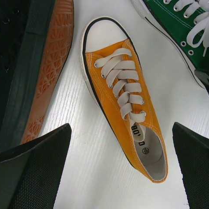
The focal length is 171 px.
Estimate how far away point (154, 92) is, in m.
0.29
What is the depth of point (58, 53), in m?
0.21
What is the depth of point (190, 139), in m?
0.11
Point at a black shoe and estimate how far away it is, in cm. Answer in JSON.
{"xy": [32, 65], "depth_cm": 18.2}
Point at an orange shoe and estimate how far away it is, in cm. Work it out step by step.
Pixel: (119, 87)
Edge pixels: (95, 19), (144, 174)
Size in pixels = sqrt((144 - 95)^2 + (174 - 19)^2) = 163 px
Physical size: about 22.7 cm
Distance = focal length * physical size / size in pixels = 171 * 22.7 / 163 = 23.8 cm
